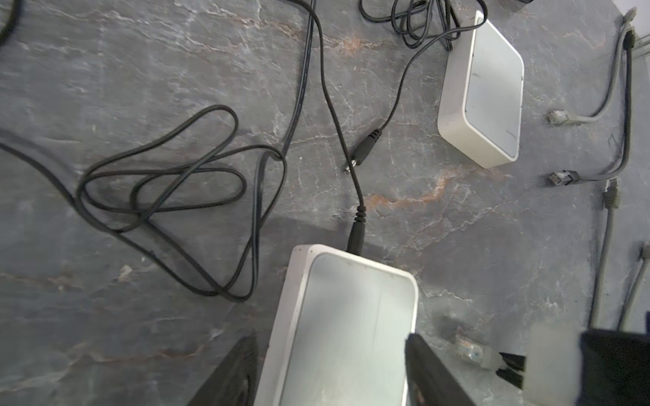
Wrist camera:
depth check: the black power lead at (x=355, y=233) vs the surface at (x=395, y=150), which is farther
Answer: surface at (x=395, y=150)
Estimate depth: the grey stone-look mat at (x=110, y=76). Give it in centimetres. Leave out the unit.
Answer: 11.1
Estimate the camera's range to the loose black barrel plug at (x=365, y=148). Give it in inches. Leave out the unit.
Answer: 6.3
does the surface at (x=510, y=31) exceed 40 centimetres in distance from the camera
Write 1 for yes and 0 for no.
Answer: 0
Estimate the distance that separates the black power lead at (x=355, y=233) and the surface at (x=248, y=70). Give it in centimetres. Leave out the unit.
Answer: 10.0
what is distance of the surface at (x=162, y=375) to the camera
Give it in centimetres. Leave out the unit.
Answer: 10.6
